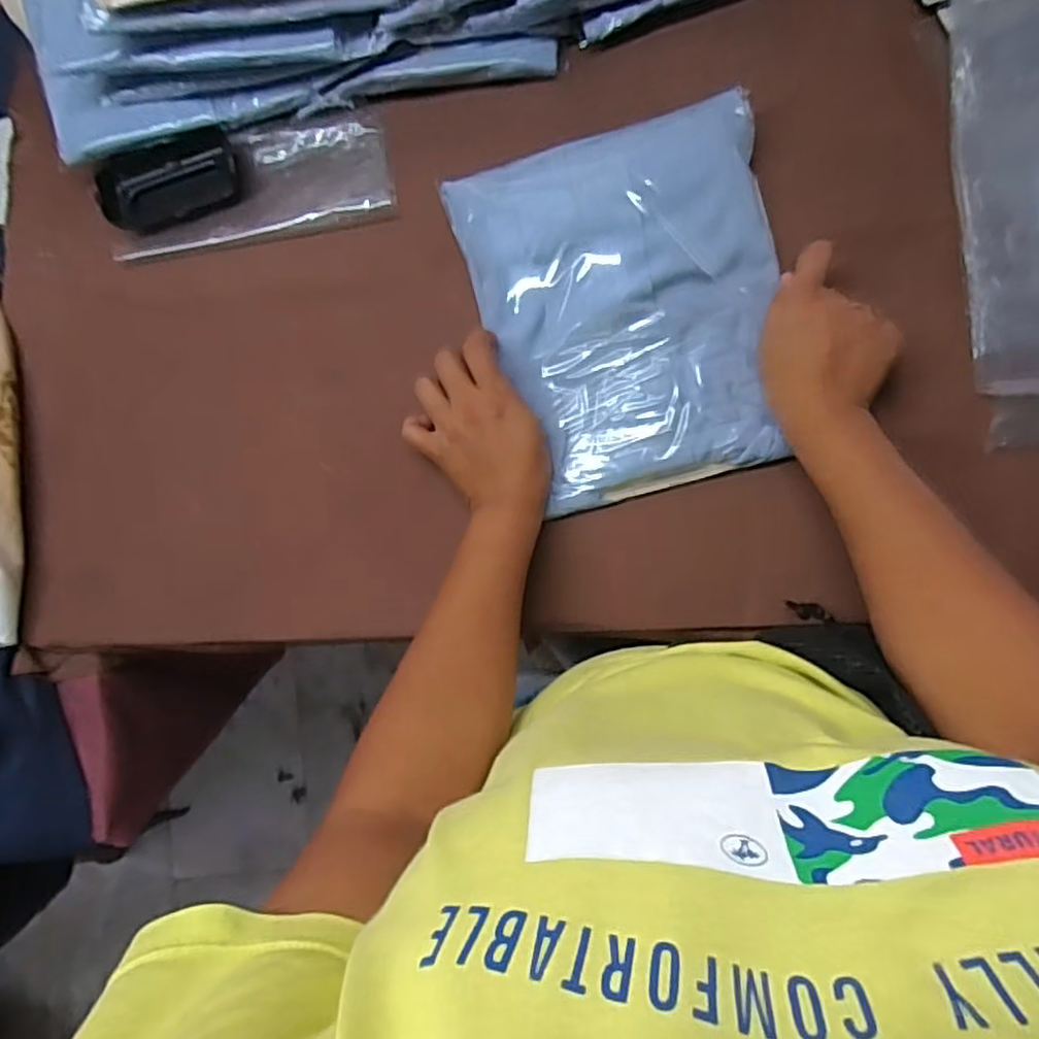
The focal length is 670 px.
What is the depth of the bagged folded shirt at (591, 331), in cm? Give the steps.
Edge pixels: (594, 135), (702, 478)
Real span ≈ 24.9 cm
Span in pixels = sqrt((702 - 594)^2 + (478 - 135)^2) = 360 px
Depth = focal length * real span / span in pixels = 670 * 24.9 / 360 = 46.3 cm
